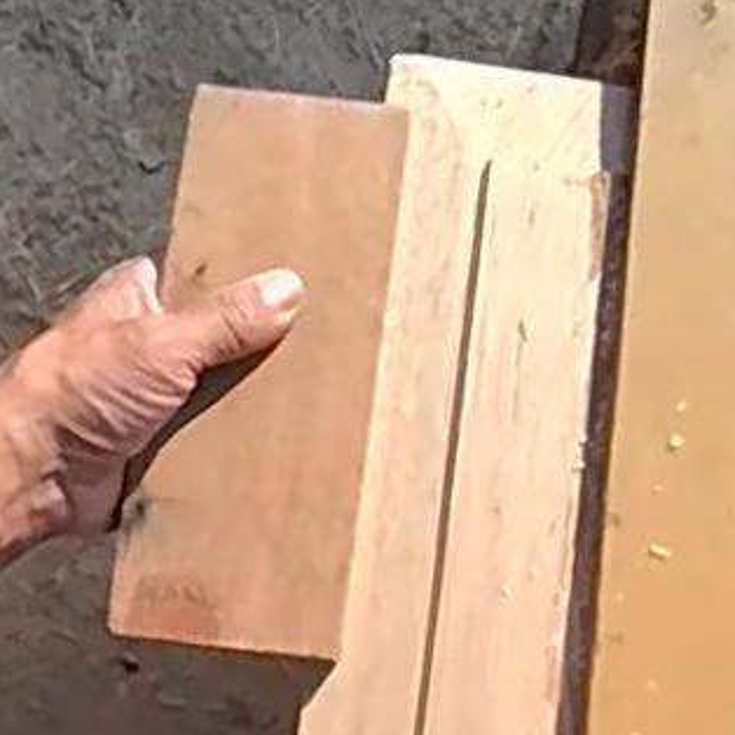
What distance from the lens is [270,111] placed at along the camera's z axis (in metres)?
0.542

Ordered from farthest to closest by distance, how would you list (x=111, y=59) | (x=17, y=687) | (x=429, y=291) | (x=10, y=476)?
(x=111, y=59), (x=17, y=687), (x=429, y=291), (x=10, y=476)

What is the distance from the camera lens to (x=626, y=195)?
53.6 centimetres

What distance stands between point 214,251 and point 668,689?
22.9 cm

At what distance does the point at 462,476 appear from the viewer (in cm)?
51.2

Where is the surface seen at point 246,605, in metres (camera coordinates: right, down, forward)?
(-0.042, 0.084, 0.499)

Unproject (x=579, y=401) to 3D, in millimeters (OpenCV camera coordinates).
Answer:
(79, 13, 519)

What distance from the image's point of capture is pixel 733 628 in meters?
0.488

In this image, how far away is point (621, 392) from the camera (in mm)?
510

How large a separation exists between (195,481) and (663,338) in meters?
0.179

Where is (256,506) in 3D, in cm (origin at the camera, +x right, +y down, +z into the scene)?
(-4.0, 5.0, 50.8)

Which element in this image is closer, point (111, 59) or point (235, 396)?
point (235, 396)

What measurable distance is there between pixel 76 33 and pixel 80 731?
0.653 m

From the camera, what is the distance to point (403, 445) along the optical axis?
52.5 cm

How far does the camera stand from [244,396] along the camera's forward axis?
51.8 cm

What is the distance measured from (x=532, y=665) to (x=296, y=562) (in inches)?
3.57

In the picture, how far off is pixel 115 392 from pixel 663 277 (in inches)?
8.02

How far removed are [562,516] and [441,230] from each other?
0.397ft

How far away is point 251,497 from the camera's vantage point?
1.670 ft

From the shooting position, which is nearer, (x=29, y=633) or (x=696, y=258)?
(x=696, y=258)

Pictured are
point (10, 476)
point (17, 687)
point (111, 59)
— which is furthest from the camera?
point (111, 59)

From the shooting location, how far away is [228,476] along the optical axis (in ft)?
1.679
